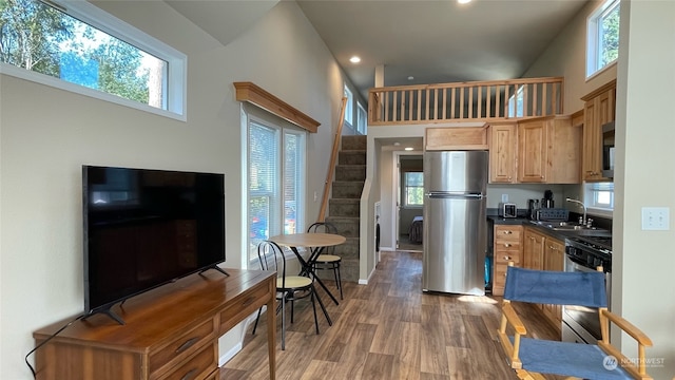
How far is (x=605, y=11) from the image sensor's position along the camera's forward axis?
359cm

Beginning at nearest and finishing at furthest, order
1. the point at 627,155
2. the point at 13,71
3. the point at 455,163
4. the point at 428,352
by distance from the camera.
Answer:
the point at 13,71, the point at 627,155, the point at 428,352, the point at 455,163

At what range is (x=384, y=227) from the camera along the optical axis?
7.15 m

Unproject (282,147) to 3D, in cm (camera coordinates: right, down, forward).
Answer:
(-69, -53, 409)

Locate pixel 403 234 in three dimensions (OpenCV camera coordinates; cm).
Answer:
(189, 129, 945)

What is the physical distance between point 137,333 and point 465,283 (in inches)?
152

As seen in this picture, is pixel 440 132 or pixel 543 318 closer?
pixel 543 318

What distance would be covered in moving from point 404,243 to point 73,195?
24.0ft

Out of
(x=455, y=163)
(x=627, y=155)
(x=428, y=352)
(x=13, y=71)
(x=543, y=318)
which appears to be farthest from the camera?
(x=455, y=163)

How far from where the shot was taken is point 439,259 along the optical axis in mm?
4305

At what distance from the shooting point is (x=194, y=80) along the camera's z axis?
2297 millimetres

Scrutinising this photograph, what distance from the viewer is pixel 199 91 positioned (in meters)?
2.35

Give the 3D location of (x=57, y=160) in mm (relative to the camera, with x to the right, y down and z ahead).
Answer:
(-1202, -124, 1414)

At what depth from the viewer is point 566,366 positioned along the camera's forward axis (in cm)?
161

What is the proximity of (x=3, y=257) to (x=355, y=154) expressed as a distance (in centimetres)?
510

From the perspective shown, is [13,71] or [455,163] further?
[455,163]

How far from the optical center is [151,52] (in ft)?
6.63

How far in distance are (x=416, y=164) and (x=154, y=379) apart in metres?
8.89

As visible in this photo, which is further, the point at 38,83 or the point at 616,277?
the point at 616,277

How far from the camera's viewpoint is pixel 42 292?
1364 mm

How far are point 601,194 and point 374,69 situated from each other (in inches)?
176

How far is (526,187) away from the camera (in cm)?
485

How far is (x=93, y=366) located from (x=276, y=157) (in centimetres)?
299
